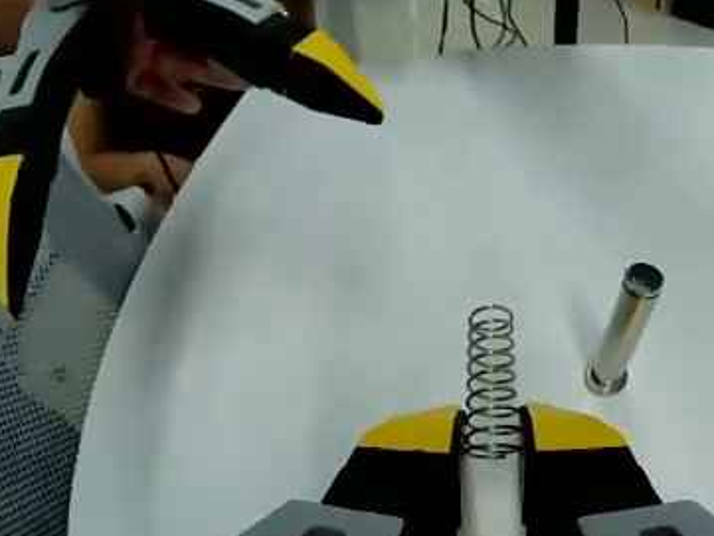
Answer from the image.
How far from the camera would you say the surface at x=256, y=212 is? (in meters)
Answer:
0.266
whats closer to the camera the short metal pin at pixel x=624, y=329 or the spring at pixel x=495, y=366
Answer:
short metal pin
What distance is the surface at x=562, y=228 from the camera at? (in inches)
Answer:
7.7
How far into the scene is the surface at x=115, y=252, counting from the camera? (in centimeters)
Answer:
24.7
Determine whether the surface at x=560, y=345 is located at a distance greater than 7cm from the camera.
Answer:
Yes
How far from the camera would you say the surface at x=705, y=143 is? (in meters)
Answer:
0.217
